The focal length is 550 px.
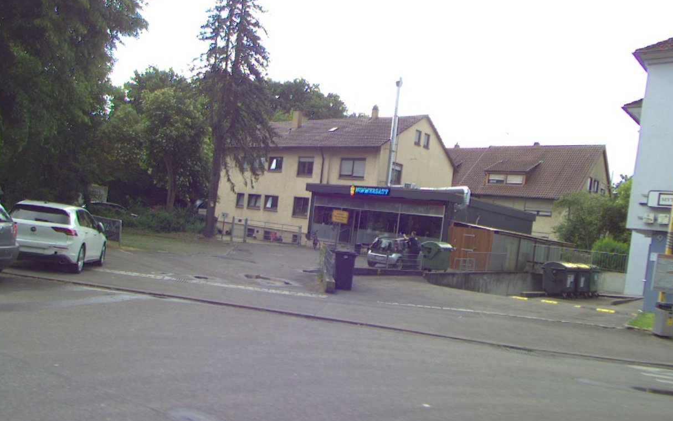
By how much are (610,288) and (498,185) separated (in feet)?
83.9

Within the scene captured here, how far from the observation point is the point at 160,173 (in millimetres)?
34222

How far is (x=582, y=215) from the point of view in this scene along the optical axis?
146 ft

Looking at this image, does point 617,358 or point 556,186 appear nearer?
point 617,358

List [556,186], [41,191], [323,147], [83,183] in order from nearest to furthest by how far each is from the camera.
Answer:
[41,191] → [83,183] → [323,147] → [556,186]

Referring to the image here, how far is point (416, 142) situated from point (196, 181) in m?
14.9

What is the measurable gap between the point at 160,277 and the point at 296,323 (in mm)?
5501

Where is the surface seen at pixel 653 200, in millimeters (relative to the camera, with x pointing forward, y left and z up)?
(19080, -10669, 296)

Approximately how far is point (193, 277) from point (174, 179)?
19.4 m

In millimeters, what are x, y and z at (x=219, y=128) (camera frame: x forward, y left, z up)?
(29552, 6334, 4252)

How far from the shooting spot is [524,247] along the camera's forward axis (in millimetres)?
31222

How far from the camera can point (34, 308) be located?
7.49m

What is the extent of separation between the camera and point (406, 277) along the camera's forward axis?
880 inches

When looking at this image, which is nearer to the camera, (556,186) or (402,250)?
(402,250)

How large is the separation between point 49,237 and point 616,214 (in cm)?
4319

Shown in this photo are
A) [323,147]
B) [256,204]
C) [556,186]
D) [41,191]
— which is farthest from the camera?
[556,186]

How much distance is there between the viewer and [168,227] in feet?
97.6

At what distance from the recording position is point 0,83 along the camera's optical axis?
18.2m

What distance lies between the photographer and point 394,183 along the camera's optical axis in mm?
35601

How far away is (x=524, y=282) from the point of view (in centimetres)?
3033

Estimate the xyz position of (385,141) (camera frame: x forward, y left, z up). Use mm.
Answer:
(34389, -3034, 4056)

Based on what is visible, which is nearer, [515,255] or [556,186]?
[515,255]

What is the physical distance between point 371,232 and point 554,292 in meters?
12.8
